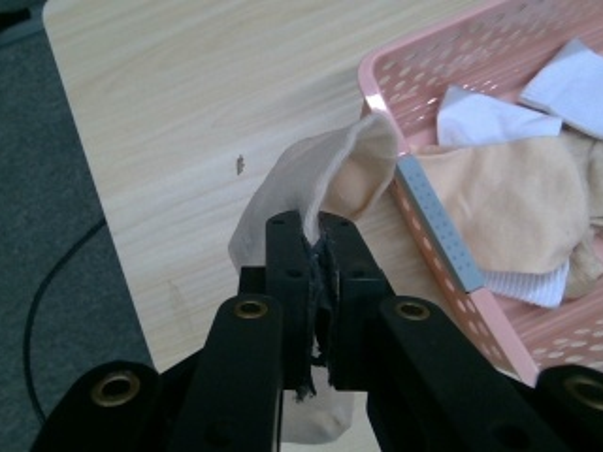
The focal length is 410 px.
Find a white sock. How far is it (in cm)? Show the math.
Pixel: (481, 121)
Opposite edges: (438, 116), (556, 116)
Apparent size = 556 - 438 = 118 px
True size ≈ 8.3 cm
Distance = focal length * true size / apparent size = 410 * 8.3 / 118 = 28.8 cm
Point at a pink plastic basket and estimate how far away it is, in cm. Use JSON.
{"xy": [483, 51], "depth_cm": 28.8}
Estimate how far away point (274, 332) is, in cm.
6.8
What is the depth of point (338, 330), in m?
0.082
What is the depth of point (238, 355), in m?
0.062
